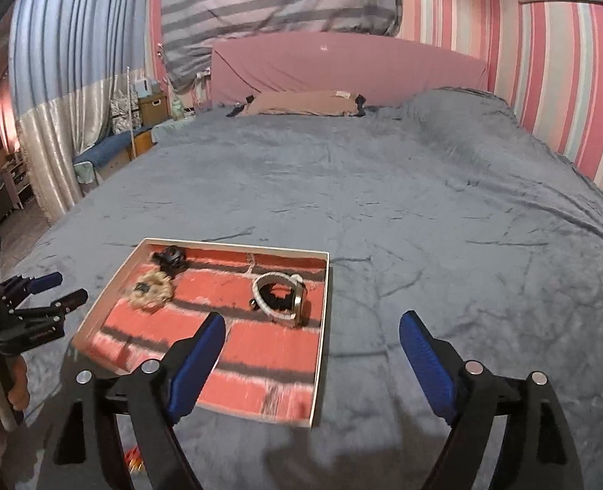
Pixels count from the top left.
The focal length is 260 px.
Prompt: Depth of pixel (x=311, y=165) from the viewer, in m? Reply in plain English.
Response: Maybe 0.697 meters.

Prompt: Which is closest to the camera between pixel (x=451, y=319) and pixel (x=220, y=206)? Reply in plain English.
Response: Pixel (x=451, y=319), by the look of it.

Prompt: Hey, which is nearer the camera, pixel (x=522, y=202) or pixel (x=353, y=166)? Reply in plain English.
Response: Pixel (x=522, y=202) is closest.

Prompt: Of pixel (x=499, y=342) and pixel (x=134, y=242), which is a longer way from the camera? Reply in plain English.
Response: Pixel (x=134, y=242) is further.

Prompt: I want to know how far pixel (x=522, y=202) is from pixel (x=134, y=242). I need it in m. Reply in plain English.
Response: I'd say 0.835 meters.

